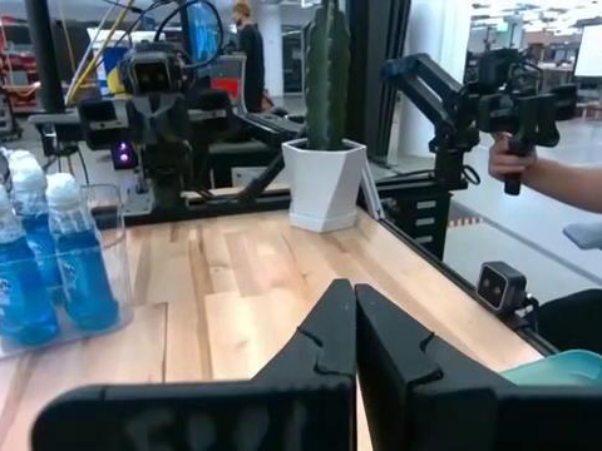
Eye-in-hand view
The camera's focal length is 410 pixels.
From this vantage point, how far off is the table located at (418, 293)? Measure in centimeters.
50.9 centimetres

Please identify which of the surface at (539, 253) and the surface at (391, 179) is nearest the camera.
the surface at (391, 179)

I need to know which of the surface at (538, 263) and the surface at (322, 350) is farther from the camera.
the surface at (538, 263)

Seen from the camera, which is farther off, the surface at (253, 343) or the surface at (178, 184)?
the surface at (178, 184)

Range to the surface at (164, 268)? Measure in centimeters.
57.6 centimetres

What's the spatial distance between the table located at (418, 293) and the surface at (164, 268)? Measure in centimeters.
34.6 centimetres

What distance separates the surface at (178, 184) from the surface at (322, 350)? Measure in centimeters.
68.3 centimetres

